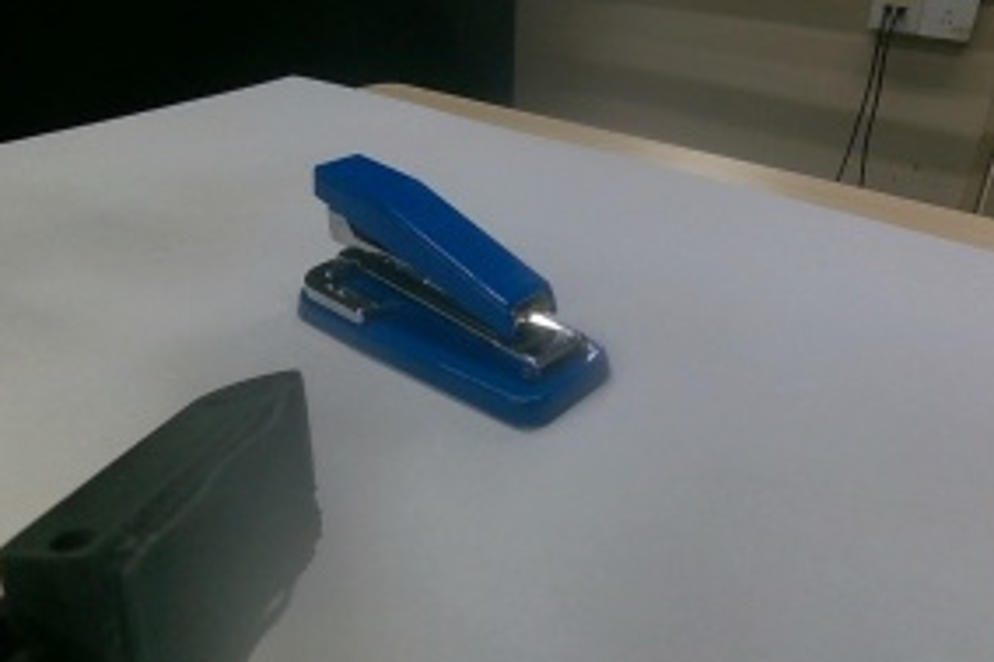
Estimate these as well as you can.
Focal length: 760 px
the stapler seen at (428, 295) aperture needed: 5.6 centimeters
